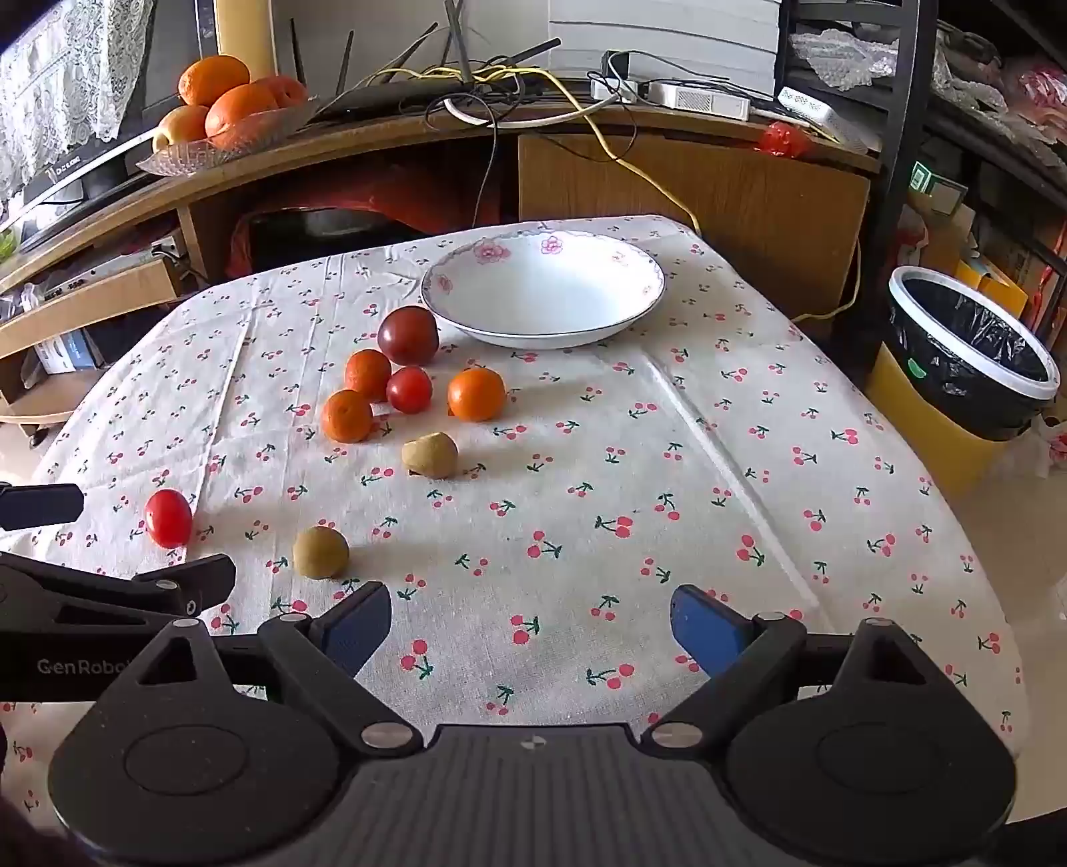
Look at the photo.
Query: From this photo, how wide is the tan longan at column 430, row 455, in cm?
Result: about 3.1 centimeters
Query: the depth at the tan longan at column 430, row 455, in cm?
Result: about 24.6 centimeters
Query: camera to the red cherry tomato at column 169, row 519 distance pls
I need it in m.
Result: about 0.210 meters
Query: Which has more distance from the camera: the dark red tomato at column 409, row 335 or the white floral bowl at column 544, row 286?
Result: the white floral bowl
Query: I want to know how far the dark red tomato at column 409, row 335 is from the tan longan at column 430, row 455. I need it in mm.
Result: about 109 millimeters
